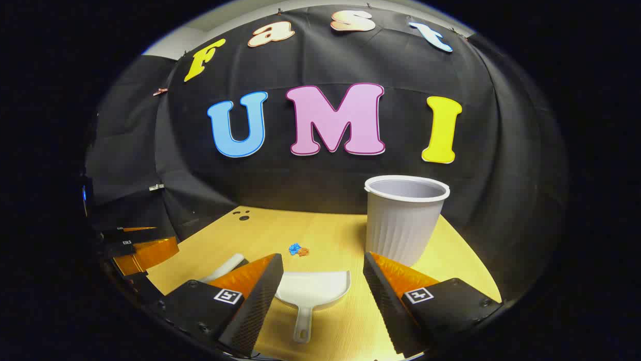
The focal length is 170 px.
the trash at <296, 248> camera depth: 49 cm
the dustpan at <313, 290> depth (from camera): 32 cm
the trash at <296, 248> to the dustpan at <313, 290> dist: 19 cm
the bin at <402, 218> depth (from camera): 31 cm
range to the point at <194, 241>: 50 cm
